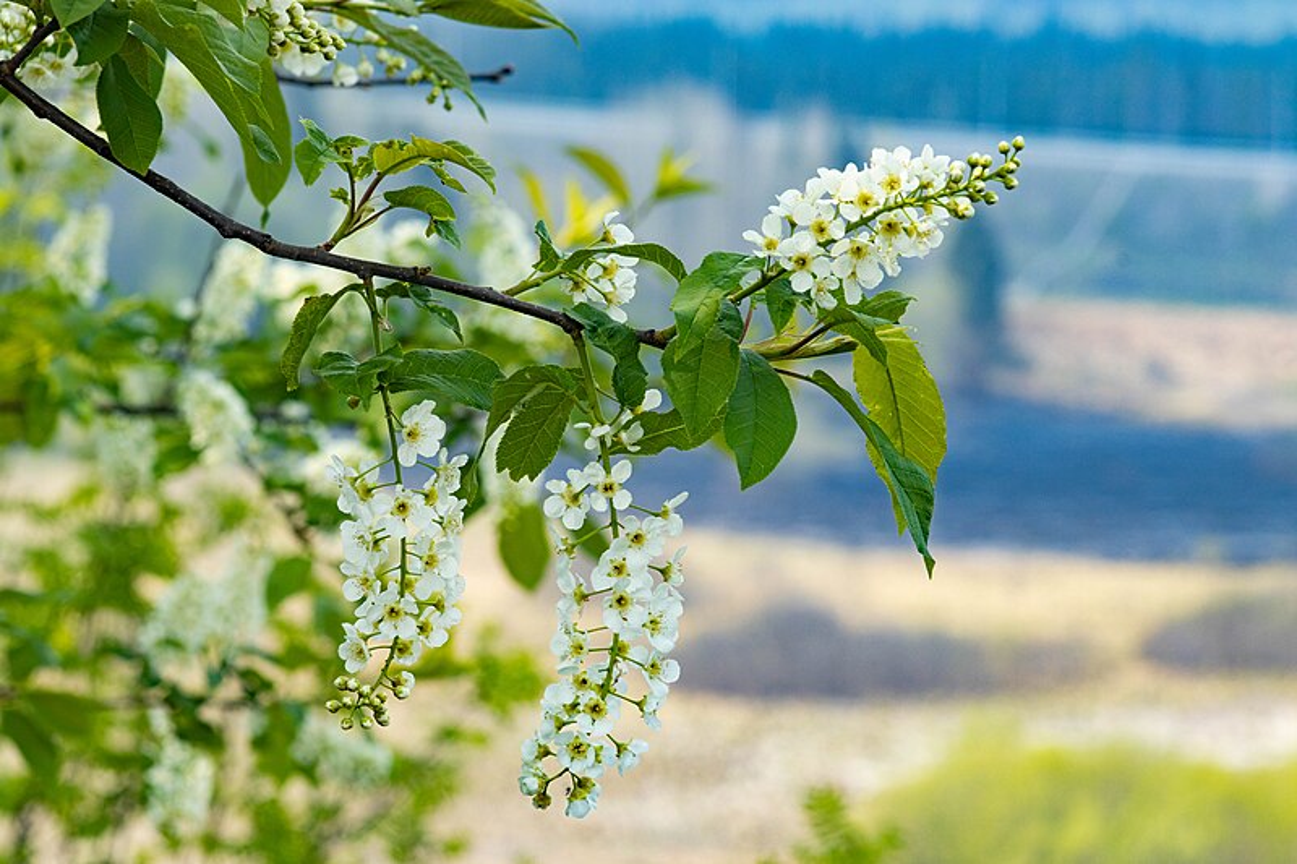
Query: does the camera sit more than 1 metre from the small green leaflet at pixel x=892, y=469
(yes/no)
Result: No
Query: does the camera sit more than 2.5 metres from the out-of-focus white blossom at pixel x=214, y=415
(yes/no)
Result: No
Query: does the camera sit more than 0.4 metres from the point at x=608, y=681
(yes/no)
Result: Yes
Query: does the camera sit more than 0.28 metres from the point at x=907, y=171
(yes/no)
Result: Yes
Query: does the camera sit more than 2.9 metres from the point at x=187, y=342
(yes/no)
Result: No
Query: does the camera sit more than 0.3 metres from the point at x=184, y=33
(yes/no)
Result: Yes
